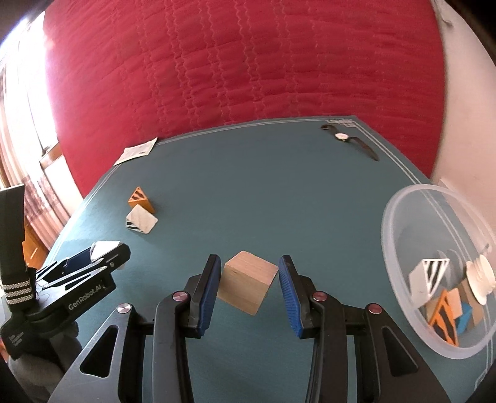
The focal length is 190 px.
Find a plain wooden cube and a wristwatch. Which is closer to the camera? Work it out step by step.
Plain wooden cube: at (247, 286), depth ~ 11.1 cm
Wristwatch: at (349, 138), depth ~ 34.5 cm
Compare the depths: 11.1 < 34.5
Closer to the camera: plain wooden cube
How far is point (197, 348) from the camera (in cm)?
13.0
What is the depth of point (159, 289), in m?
0.179
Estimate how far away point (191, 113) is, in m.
0.510
